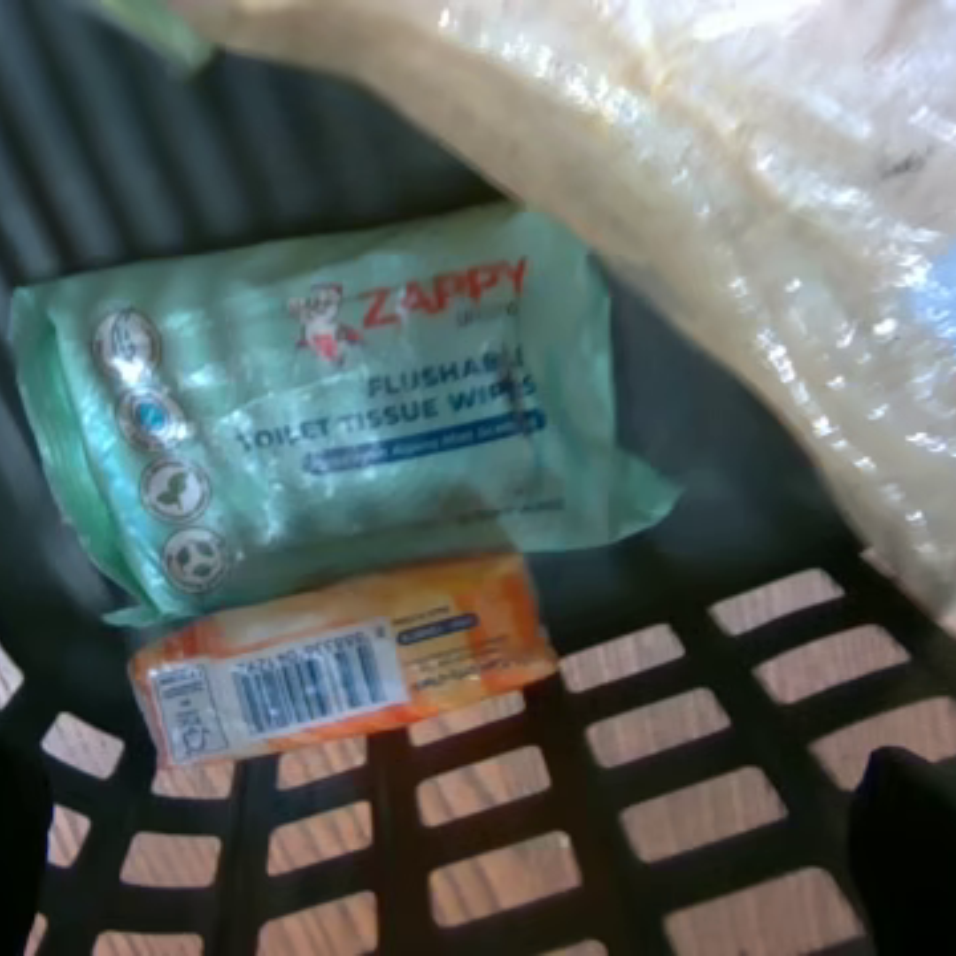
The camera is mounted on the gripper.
<question>Using the camera on my hand, how far up or down is the green wipes pack from where I point?</question>
<answer>That's 1.1 cm up, gripper frame.</answer>
<question>If the end effector travels 3.8 cm straight along where it's pointed, does it stop short of the green wipes pack? Return a boolean.</question>
<answer>True</answer>
<question>How far ahead of your fingertips is the small orange packet, counting only the way the gripper faces?</question>
<answer>Approx. 5.4 cm.</answer>
<question>left/right distance from the fingertips to the small orange packet</question>
<answer>Close to 1.8 cm left.</answer>
